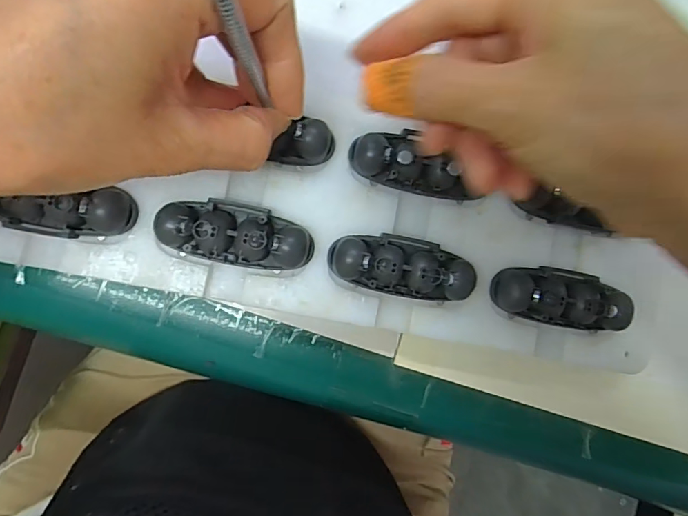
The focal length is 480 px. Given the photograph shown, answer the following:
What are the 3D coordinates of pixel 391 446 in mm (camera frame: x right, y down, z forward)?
(39, 149, 389)

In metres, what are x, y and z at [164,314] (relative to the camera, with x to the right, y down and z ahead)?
(-0.081, 0.025, 0.226)

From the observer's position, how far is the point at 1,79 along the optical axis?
4.29 inches

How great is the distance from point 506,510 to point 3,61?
126.5 cm

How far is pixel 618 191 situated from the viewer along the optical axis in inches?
4.57

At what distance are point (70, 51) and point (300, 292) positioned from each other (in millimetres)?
123

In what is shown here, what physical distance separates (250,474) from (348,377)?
0.10m

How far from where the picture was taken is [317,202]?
8.23 inches

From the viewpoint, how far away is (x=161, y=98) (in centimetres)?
13.4

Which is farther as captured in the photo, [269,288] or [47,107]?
[269,288]

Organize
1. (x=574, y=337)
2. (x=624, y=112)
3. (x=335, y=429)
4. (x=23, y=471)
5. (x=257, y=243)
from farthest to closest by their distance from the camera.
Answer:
(x=23, y=471)
(x=335, y=429)
(x=574, y=337)
(x=257, y=243)
(x=624, y=112)

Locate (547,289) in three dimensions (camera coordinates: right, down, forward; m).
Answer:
(0.088, 0.013, 0.203)

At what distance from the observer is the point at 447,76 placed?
0.14m

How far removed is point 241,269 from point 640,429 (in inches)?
8.34

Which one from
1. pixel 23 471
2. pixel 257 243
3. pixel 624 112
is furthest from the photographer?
pixel 23 471

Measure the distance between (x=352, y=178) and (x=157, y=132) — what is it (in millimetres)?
92

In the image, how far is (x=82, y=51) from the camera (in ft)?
0.36

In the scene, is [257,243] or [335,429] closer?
[257,243]

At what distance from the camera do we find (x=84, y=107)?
0.12 metres

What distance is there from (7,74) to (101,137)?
0.02m

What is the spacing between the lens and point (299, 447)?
0.31 meters

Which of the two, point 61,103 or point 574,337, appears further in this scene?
point 574,337

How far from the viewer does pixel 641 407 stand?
0.24m
